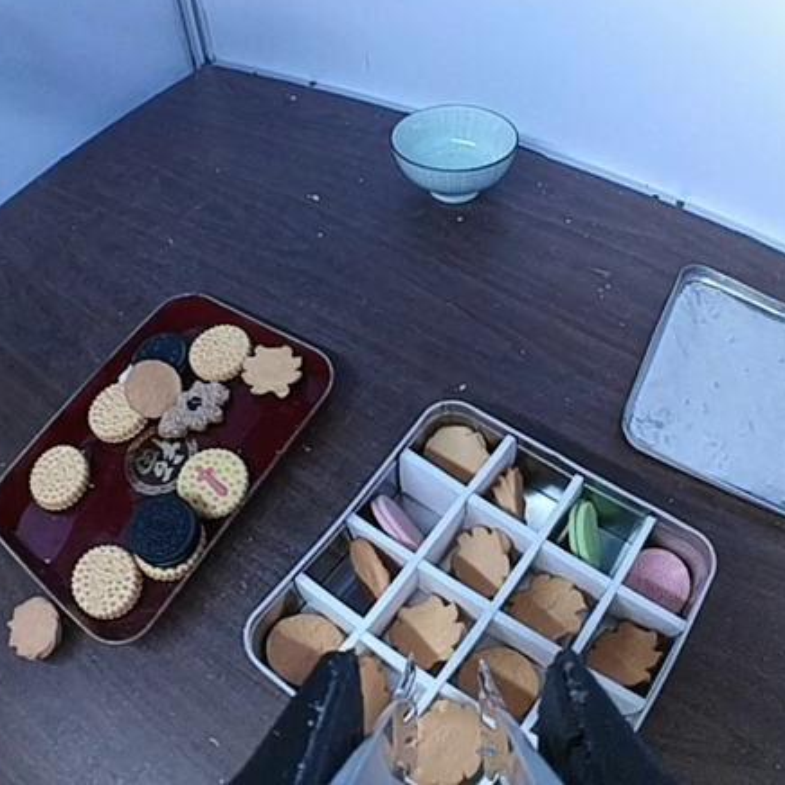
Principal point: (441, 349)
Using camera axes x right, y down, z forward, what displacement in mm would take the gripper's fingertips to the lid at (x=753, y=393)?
(229, -22, 318)
